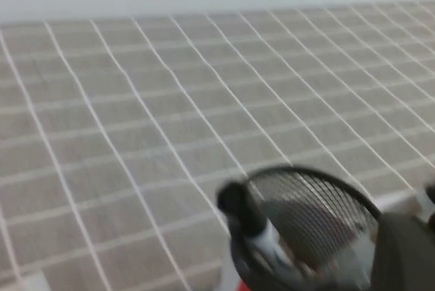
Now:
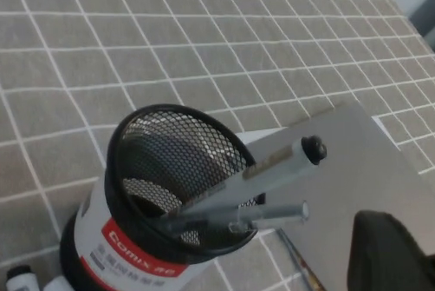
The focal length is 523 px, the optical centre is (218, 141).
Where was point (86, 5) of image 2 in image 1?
[201, 105]
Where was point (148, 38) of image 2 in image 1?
[260, 124]
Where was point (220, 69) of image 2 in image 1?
[335, 141]
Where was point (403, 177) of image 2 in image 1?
out of view
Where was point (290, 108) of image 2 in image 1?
[418, 167]
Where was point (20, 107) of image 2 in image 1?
[153, 200]
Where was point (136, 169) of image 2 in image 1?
hidden
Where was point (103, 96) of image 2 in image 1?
[226, 181]
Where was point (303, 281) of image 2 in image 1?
out of view
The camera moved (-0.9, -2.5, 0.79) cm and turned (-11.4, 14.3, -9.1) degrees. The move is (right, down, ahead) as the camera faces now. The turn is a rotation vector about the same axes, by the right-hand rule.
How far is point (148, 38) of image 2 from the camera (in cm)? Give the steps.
Same point in image 1: (260, 124)
Lens distortion: small
Without the rotation = (260, 124) rotated by (11.4, -14.3, 9.1) degrees = (139, 13)
Disparity in y = 13 − 38 = -25 px
Pixels from centre = 13 − 141 = -128 px
Depth = (focal length × move down − pixels from centre × move ahead) ÷ disparity = (523 × (-2.5) − (-128) × 0.79) ÷ (-25) = (-1307.5 − (-101.12)) ÷ (-25) = -1206.38 ÷ (-25) = 48.3 cm
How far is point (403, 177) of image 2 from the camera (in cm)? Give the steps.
Same point in image 1: out of view, so can't triangulate
Depth ≈ 54.1 cm
